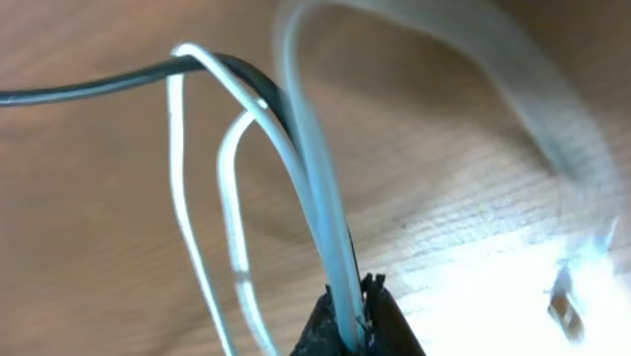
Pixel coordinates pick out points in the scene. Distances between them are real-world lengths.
The distance of the spot at pixel (463, 206) from the spot at pixel (531, 129) is about 0.037 m.
Between the spot at pixel (542, 243) and the spot at pixel (200, 265), the one lying at greater depth is the spot at pixel (200, 265).
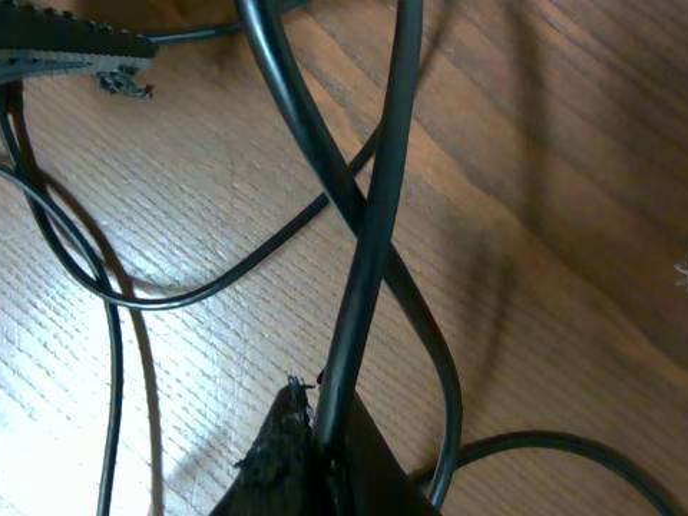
The distance of the spot at pixel (575, 80) from the spot at pixel (270, 369) is about 0.159 m.
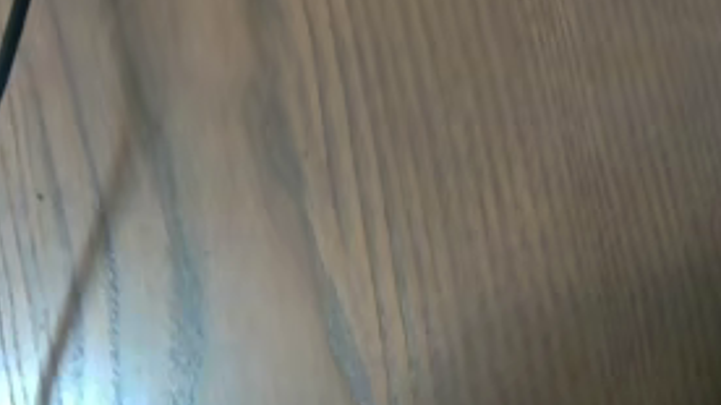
The distance of the spot at pixel (667, 220) from the spot at pixel (706, 171) is about 0.022 m.
